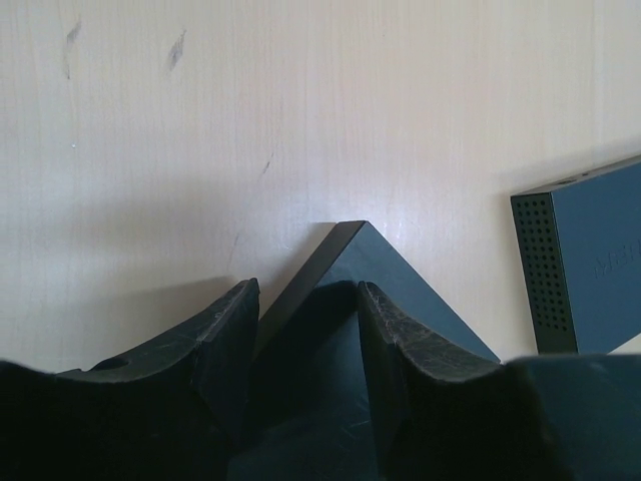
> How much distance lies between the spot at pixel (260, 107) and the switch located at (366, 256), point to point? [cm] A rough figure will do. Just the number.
7
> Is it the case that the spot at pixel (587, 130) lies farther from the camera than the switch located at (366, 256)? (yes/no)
yes
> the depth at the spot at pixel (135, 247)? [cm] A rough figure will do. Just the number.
14
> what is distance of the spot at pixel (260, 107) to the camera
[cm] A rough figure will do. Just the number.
16
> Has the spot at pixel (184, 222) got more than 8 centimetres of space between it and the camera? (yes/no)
yes
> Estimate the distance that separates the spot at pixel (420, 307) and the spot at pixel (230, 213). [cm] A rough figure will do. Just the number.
9
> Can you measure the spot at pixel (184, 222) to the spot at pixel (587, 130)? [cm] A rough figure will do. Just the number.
25
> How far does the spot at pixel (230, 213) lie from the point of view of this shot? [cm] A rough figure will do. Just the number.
16
